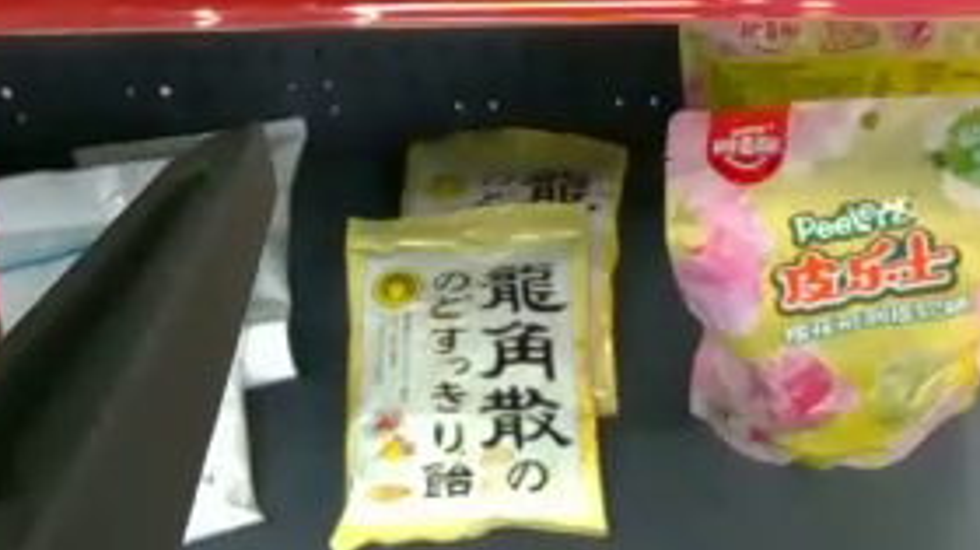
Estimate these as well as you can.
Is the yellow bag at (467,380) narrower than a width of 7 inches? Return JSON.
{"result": true}
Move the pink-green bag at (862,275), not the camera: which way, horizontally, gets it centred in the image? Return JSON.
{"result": "left"}
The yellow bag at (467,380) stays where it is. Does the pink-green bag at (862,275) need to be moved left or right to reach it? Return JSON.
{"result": "left"}
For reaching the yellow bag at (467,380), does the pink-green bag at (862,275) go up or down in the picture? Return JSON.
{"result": "down"}
